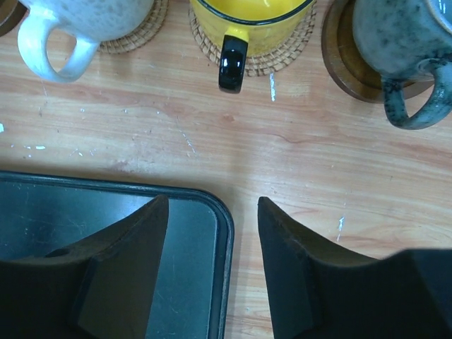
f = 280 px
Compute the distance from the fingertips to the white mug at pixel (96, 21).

6 in

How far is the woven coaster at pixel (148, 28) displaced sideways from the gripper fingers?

Left by 2 in

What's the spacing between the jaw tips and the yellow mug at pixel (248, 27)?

4 in

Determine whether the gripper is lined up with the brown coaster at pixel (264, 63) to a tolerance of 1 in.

No

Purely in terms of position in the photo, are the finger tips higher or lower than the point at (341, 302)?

Higher

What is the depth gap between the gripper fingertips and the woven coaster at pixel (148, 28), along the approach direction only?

6 in

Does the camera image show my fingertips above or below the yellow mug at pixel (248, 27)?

Below

